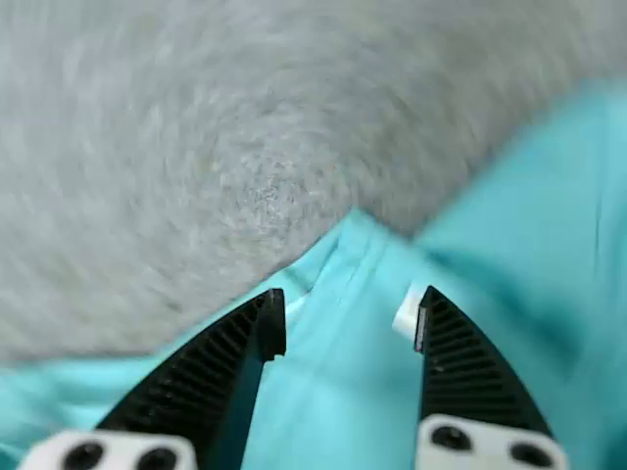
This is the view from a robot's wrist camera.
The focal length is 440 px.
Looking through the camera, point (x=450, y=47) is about 0.176 m away.
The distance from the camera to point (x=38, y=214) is 0.188 m.
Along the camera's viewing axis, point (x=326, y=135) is 0.181 m out.
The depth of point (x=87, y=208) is 0.187 m.
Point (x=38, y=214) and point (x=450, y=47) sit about 0.181 m from each other.
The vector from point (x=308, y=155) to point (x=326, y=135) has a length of 0.011 m.
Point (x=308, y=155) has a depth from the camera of 0.181 m.
